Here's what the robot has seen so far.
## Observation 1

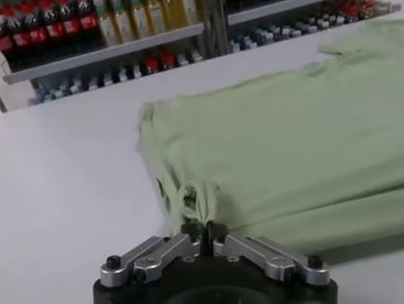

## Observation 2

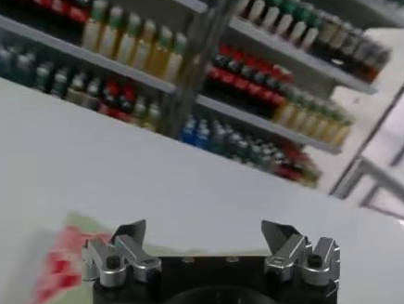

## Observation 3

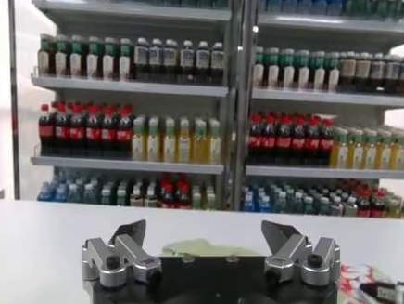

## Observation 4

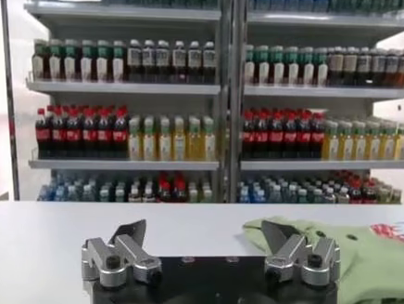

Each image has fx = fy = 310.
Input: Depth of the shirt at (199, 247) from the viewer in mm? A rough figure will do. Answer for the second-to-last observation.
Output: The shirt at (199, 247) has a depth from the camera of 491 mm.
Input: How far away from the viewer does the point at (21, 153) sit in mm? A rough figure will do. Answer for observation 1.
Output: In camera coordinates, the point at (21, 153) has a depth of 436 mm.
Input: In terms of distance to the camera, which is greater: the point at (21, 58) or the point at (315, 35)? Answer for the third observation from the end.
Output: Between the point at (21, 58) and the point at (315, 35), the object deeper in the scene is the point at (315, 35).
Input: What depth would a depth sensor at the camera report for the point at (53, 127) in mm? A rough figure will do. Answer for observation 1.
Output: Measured from the camera, the point at (53, 127) is 491 mm away.
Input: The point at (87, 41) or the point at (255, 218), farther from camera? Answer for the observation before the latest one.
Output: Of the pair the point at (87, 41) and the point at (255, 218), the one farther out is the point at (87, 41).
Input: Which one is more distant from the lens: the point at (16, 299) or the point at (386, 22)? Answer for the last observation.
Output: Of the point at (16, 299) and the point at (386, 22), the more distant from the viewpoint is the point at (386, 22).
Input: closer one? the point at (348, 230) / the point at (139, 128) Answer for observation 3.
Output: Weighing the point at (348, 230) against the point at (139, 128) for camera distance, the nearer is the point at (348, 230).
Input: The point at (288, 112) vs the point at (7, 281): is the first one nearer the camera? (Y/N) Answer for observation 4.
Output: N
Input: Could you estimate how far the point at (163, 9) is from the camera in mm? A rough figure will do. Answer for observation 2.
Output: The point at (163, 9) lies at roughly 1482 mm from the camera.
